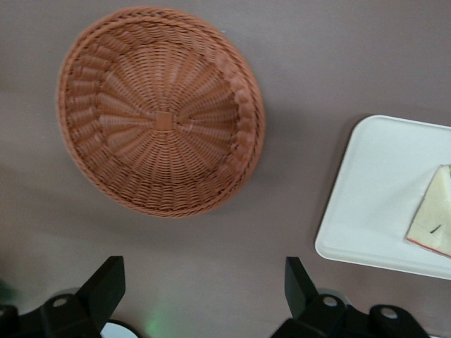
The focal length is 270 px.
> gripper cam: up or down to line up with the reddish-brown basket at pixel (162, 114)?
up
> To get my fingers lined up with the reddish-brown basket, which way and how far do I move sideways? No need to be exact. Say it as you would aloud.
eighty-four millimetres to the left
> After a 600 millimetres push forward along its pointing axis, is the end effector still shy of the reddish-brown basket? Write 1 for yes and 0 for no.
0
